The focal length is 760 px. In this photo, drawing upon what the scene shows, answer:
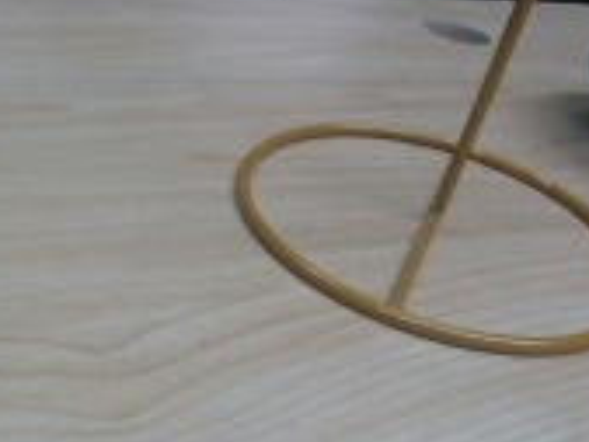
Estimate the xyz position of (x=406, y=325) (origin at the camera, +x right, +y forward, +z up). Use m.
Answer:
(0.034, 0.245, -0.034)

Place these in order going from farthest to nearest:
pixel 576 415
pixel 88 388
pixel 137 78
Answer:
1. pixel 137 78
2. pixel 576 415
3. pixel 88 388

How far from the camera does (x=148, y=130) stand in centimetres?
33.2

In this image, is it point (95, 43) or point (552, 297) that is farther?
point (95, 43)

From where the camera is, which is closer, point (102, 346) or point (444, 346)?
point (102, 346)

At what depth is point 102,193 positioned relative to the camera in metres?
0.277

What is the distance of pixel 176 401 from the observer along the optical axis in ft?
0.636

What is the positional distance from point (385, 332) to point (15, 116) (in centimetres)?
18.3

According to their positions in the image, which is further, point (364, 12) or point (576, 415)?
point (364, 12)

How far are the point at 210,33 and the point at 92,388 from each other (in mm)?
318

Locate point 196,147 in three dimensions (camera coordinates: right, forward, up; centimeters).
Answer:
(-4.3, 32.6, 3.1)

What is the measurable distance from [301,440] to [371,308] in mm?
65

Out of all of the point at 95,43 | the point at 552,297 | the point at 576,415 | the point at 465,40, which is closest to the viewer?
the point at 576,415

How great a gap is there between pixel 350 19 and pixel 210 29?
4.88 inches

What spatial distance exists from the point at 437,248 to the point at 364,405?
10.0 cm

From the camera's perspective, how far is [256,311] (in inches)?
9.29

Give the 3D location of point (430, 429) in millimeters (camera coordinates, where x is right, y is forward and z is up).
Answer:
(36, 209, -57)

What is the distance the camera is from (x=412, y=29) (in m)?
0.563

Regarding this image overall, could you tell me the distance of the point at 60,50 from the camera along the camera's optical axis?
391 mm

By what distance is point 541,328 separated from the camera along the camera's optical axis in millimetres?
265

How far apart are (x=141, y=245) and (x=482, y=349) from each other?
0.116 metres

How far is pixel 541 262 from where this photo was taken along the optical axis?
0.305 meters

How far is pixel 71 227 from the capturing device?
0.253 metres
